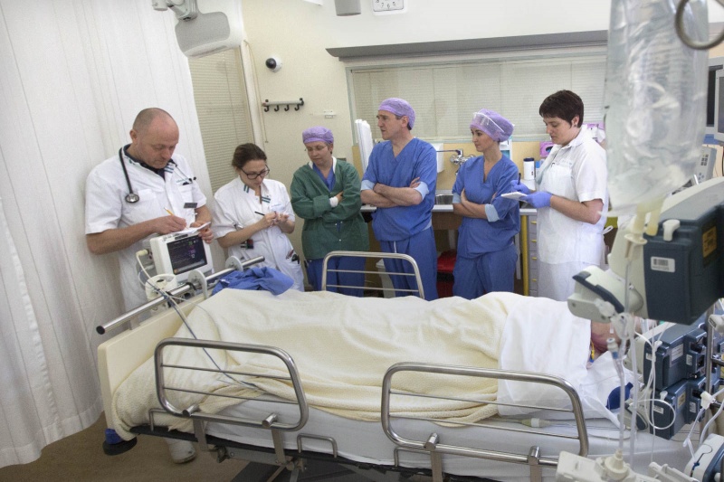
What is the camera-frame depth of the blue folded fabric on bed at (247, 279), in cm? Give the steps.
Edges: (216, 283), (293, 283)
Real span parallel to the image plane ~ 36.1 cm
Span in pixels = 293 - 216 = 77 px
Focal length ~ 520 px
Depth = focal length * real span / span in pixels = 520 * 36.1 / 77 = 243.8 cm
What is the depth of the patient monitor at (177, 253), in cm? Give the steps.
Edges: (153, 262), (210, 250)
Real span parallel to the image plane ~ 25.1 cm
Span in pixels = sqrt((210 - 153)**2 + (262 - 250)**2) = 58 px
Depth = focal length * real span / span in pixels = 520 * 25.1 / 58 = 225.0 cm
